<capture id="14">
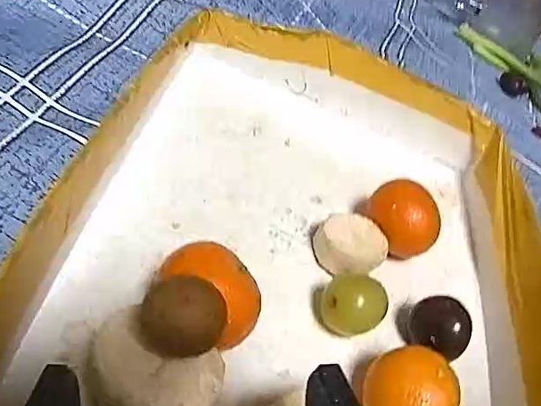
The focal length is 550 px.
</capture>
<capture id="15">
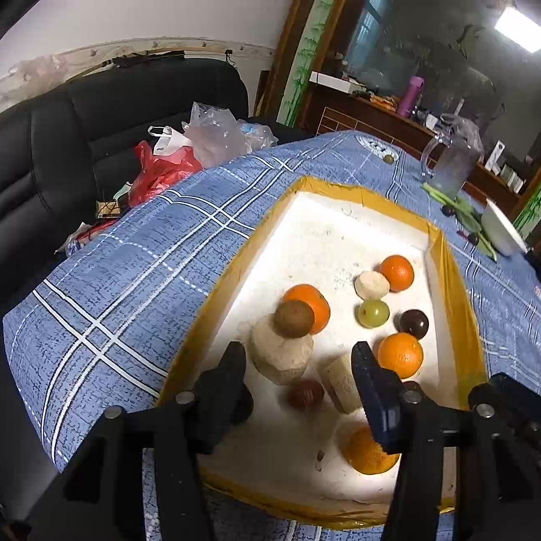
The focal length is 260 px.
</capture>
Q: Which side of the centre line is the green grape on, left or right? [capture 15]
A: right
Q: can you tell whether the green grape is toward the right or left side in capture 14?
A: right
